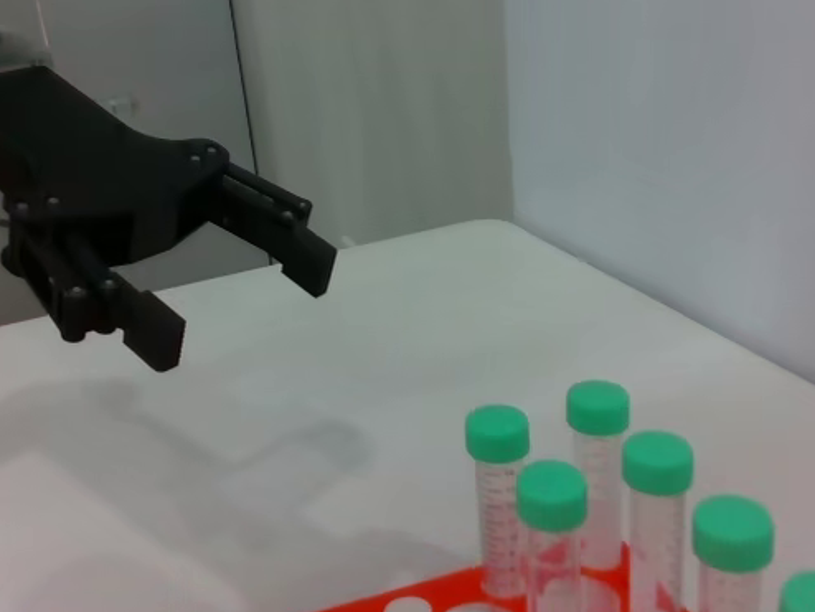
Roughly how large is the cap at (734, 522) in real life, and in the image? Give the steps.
True span: about 2.1 cm
Edge pixels: (734, 495), (734, 571)
Apparent span = 571 - 495 = 76 px
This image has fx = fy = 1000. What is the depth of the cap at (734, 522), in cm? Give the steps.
Distance from the camera = focal length * true span / apparent span = 1000 * 2.1 / 76 = 27.6 cm
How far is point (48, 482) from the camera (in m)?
0.567
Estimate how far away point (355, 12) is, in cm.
156.4
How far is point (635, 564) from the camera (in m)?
0.323
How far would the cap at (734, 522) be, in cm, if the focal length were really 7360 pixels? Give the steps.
Distance from the camera = focal length * true span / apparent span = 7360 * 2.1 / 76 = 203.4 cm
